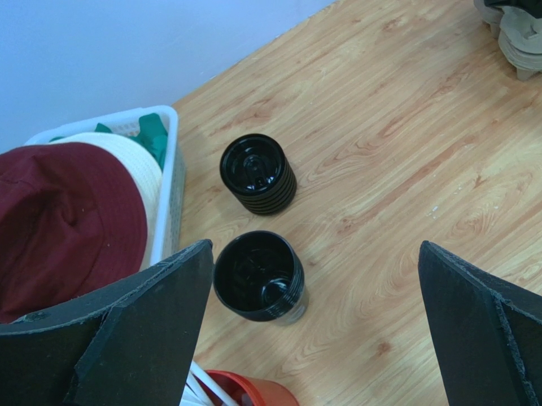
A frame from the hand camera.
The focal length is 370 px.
the maroon hat left or right of hand	left
fingertips to the maroon hat along approach axis	0.15 metres
